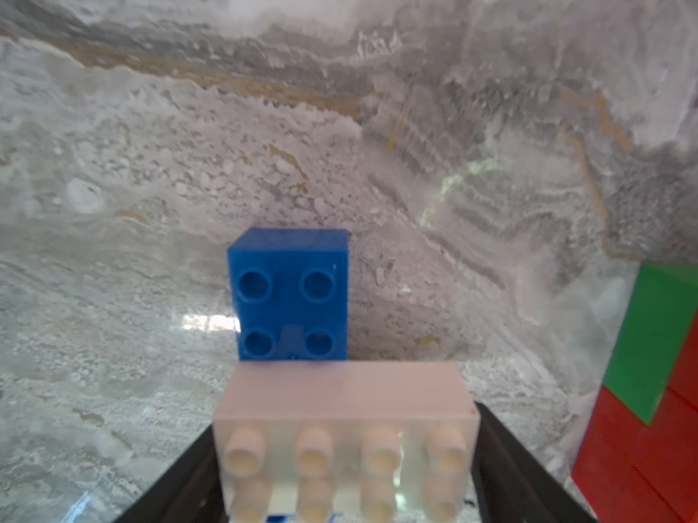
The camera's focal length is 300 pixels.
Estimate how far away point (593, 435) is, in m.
0.123
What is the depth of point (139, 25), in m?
0.078
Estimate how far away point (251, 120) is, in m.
0.086
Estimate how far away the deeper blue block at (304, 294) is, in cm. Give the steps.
True span ≈ 3.1 cm
Edges: (232, 294), (347, 294)
Span in the image = 347 − 232 = 115 px
Distance from the camera = focal length × true span ÷ span in the image = 300 × 3.1 ÷ 115 = 8.1 cm
